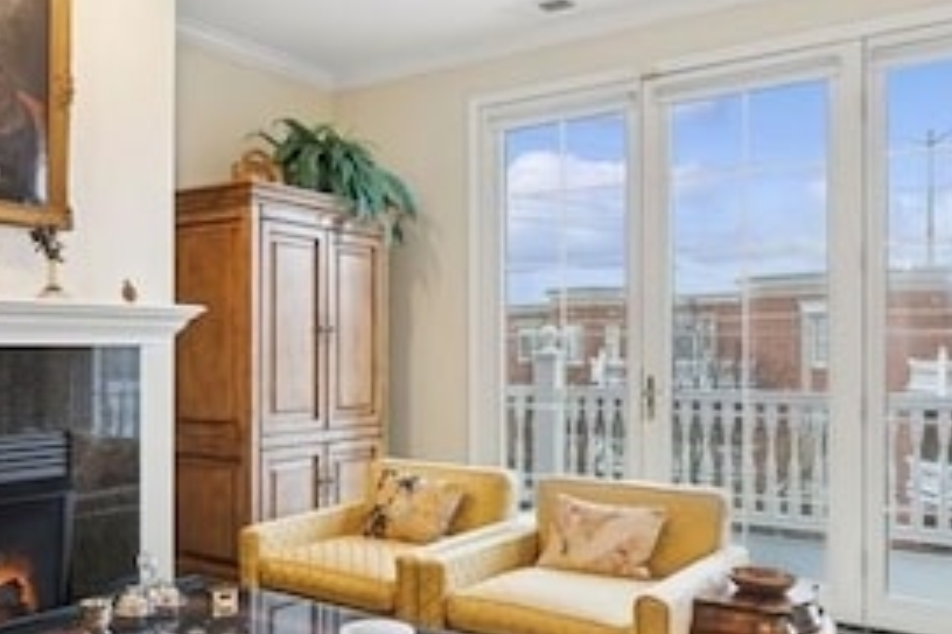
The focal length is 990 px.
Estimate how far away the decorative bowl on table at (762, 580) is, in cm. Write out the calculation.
Endpoints: (729, 575), (795, 586)
Physical size ~ 19.5 cm
Size in the image = sqrt((795 - 729)**2 + (586 - 575)**2) = 67 px
Depth = focal length * physical size / size in the image = 990 * 19.5 / 67 = 288.1 cm
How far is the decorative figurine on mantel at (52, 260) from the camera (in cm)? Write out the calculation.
Endpoints: (45, 226), (54, 296)
Physical size ~ 26.3 cm
Size in the image = sqrt((54 - 45)**2 + (296 - 226)**2) = 71 px
Depth = focal length * physical size / size in the image = 990 * 26.3 / 71 = 366.7 cm
